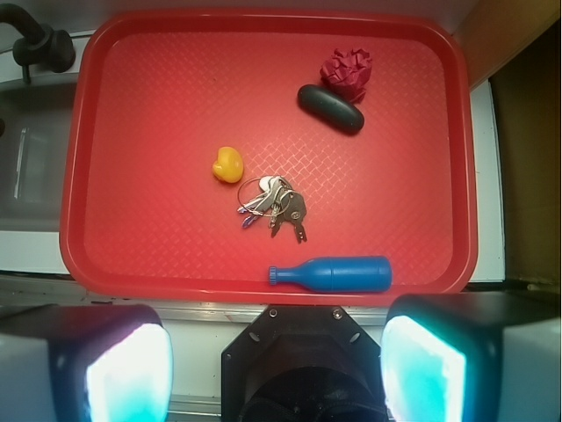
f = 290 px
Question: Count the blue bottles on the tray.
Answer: There is one blue bottle on the tray.

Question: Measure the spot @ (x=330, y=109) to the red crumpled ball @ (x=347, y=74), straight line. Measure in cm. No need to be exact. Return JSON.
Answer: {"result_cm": 4}

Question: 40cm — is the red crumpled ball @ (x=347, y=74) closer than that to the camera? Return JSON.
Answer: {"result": true}

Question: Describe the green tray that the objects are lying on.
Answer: The tray is red rather than green, with a textured surface and rounded corners.

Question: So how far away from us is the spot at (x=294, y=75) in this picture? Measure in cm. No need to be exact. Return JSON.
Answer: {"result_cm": 30}

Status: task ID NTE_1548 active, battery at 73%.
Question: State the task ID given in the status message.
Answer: The task ID is NTE_1548.

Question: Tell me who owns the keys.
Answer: I can't tell from the photo.

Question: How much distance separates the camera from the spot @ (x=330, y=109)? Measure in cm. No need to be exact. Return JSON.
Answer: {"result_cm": 28}

